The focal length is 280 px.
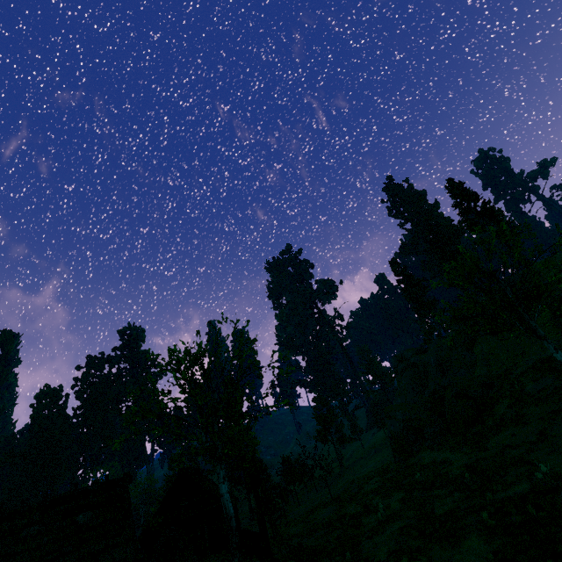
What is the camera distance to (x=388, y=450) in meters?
40.0

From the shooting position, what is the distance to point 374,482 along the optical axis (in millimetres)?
25469

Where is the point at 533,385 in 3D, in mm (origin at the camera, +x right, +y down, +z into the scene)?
(18235, 7580, 20297)

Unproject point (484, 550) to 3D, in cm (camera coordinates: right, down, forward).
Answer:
(558, 739, 772)

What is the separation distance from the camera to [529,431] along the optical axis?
52.0 feet

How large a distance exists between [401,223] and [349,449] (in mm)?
55219

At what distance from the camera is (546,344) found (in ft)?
49.0

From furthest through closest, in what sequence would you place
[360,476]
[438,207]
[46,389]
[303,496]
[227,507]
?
[46,389] → [438,207] → [303,496] → [360,476] → [227,507]

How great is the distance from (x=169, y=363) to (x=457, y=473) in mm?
20212

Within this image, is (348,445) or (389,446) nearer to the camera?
(389,446)

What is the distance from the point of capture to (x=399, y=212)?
7069 centimetres

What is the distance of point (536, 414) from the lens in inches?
672

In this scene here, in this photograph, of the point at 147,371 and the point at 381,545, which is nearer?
the point at 381,545

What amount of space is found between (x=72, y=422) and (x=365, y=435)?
72.3 meters

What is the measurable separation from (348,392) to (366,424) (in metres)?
10.4

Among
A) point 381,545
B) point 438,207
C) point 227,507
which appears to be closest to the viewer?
point 381,545

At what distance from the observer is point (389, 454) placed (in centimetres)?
3512

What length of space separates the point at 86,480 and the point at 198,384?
71504mm

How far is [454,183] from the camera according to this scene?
1615 inches

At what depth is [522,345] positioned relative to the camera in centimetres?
2742

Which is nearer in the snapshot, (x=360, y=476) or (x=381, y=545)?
(x=381, y=545)

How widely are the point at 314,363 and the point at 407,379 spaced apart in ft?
129

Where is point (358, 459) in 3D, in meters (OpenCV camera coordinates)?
(11.94, 27.46, 43.19)
